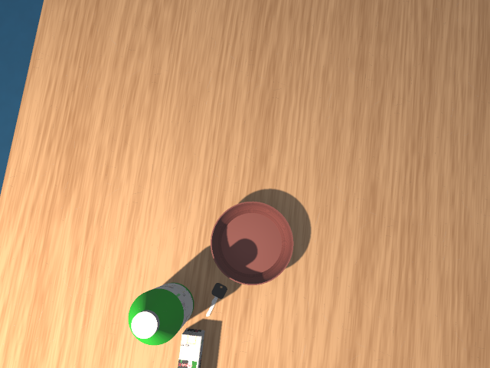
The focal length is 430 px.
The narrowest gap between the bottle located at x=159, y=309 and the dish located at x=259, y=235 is 6.1 centimetres.
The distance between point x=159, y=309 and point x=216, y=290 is 17.5 centimetres.
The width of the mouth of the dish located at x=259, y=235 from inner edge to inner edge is 12.3 centimetres.
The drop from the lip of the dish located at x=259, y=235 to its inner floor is 3.8 centimetres.
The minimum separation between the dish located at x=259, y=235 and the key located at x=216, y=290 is 2.9 centimetres.
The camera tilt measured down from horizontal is 81°.
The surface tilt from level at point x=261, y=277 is 71°.
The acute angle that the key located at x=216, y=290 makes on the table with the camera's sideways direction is 63°.
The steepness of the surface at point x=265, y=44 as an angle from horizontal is 0°.
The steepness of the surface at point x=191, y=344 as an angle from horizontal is 0°.
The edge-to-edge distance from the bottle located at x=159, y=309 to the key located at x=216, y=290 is 2.2 centimetres.
